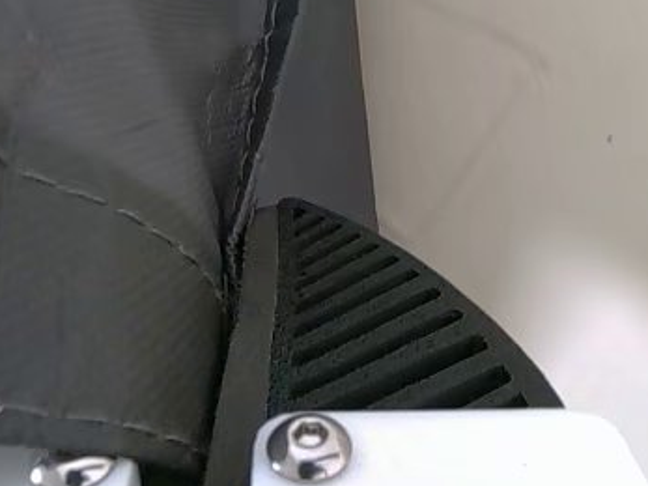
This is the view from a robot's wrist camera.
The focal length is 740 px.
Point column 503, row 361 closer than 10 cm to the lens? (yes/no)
Yes.

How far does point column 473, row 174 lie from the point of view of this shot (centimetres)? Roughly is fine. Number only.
17

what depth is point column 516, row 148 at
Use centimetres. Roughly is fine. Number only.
16

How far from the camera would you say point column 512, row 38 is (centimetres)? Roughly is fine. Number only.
17

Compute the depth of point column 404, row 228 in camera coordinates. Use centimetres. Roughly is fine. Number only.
18

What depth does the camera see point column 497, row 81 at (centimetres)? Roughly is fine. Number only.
17

